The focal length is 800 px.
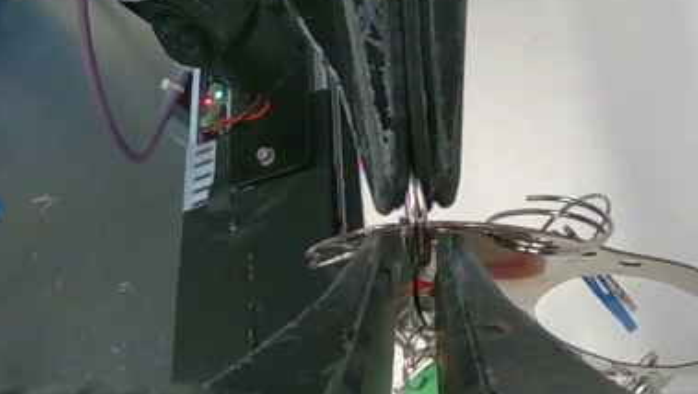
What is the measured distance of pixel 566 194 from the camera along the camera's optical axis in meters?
0.471

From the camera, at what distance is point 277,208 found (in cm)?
57.6

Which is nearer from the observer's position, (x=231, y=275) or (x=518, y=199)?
(x=518, y=199)

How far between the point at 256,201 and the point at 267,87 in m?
0.093

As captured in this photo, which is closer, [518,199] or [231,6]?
[518,199]

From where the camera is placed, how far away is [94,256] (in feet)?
2.132

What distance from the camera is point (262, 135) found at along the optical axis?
605 millimetres

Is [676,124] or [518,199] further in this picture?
[518,199]

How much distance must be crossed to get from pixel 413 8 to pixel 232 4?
44.8cm

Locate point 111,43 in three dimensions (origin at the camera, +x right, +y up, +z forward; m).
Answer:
(-0.220, 0.144, 0.757)

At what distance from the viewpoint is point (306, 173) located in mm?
575

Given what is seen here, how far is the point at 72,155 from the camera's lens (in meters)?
0.717

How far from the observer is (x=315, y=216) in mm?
556

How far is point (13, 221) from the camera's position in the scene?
717mm

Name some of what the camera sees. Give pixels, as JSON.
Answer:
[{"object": "keyring", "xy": [361, 245]}]

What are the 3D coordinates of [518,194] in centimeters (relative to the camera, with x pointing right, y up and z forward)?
(10.6, 0.2, 48.6)

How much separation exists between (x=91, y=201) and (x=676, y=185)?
0.465 meters

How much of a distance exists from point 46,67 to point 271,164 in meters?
0.327
